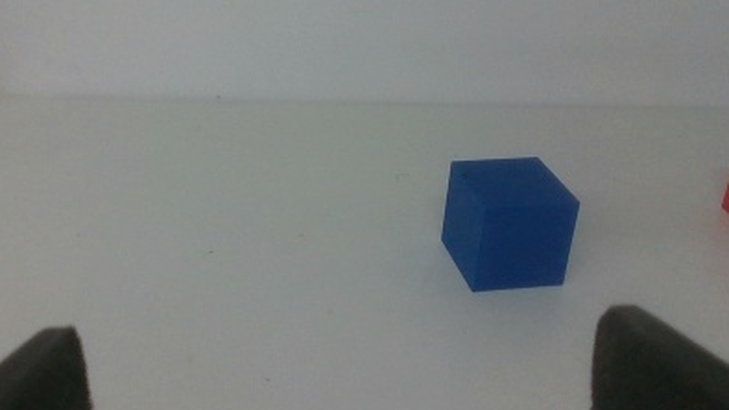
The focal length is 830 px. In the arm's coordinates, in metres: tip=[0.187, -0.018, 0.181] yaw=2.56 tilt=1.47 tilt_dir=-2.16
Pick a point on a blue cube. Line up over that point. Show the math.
Blue cube: at (510, 222)
Where the gripper would land: below the picture
Offset right in the picture ≈ 0.100 m
Offset up in the picture ≈ 0.272 m
Picture right, in the arm's axes = (cos(yaw), sin(yaw)) = (cos(2.56), sin(2.56)) = (-0.836, 0.549)
Picture up, in the arm's axes = (-sin(yaw), cos(yaw)) = (-0.549, -0.836)
Move = offset right × picture right + offset up × picture up = 0.100 × (-0.836, 0.549) + 0.272 × (-0.549, -0.836) = (-0.233, -0.172) m
New position = tip + move = (0.187, -0.018) + (-0.233, -0.172) = (-0.046, -0.190) m
Length of the move = √((-0.233)² + (-0.172)²) = 0.290 m
Already lined up (within 0.02 m)? 0.290 ≥ 0.02, so no
